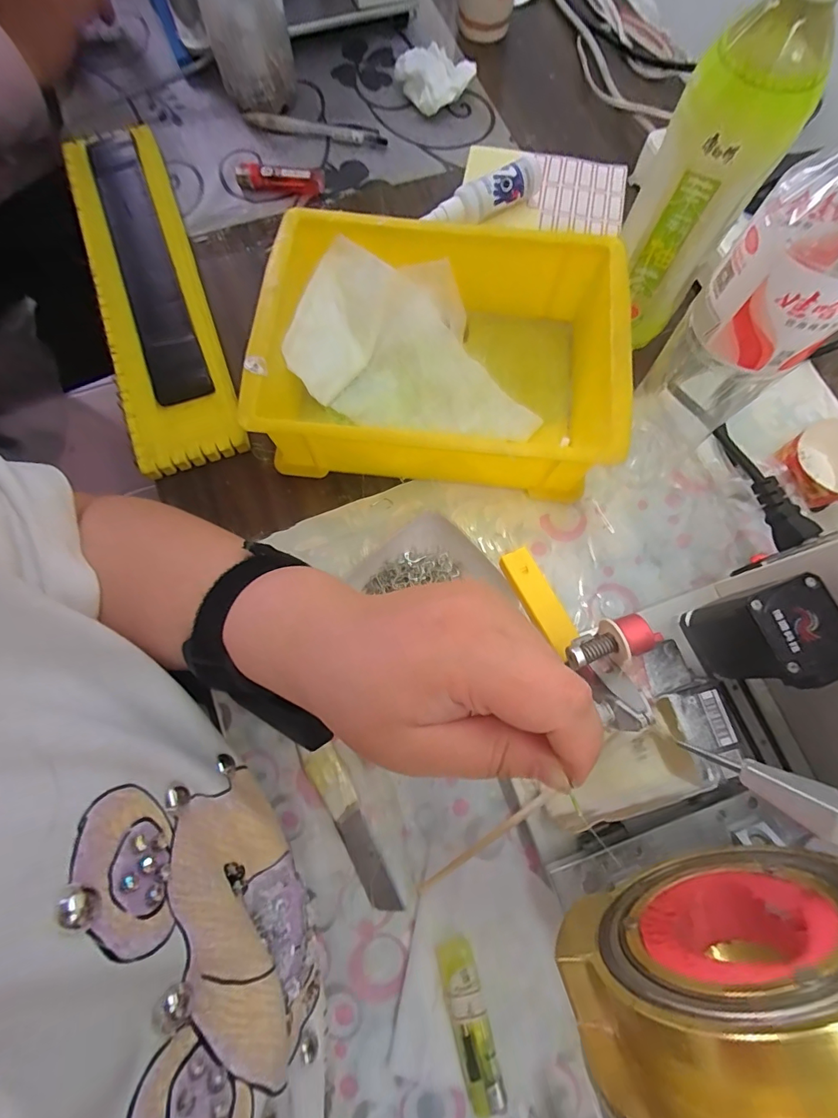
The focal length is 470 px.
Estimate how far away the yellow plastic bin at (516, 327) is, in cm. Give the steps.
Edge pixels: (244, 355), (631, 355)
Real span ~ 28.1 cm
Span in the image = 631 - 244 = 387 px
Distance from the camera = focal length * real span / span in the image = 470 * 28.1 / 387 = 34.1 cm
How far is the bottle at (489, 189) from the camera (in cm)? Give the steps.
Edge pixels: (422, 220), (539, 164)
Real span ~ 11.5 cm
Span in the image = sqrt((539 - 422)**2 + (220 - 164)**2) = 130 px
Distance from the camera = focal length * real span / span in the image = 470 * 11.5 / 130 = 41.6 cm
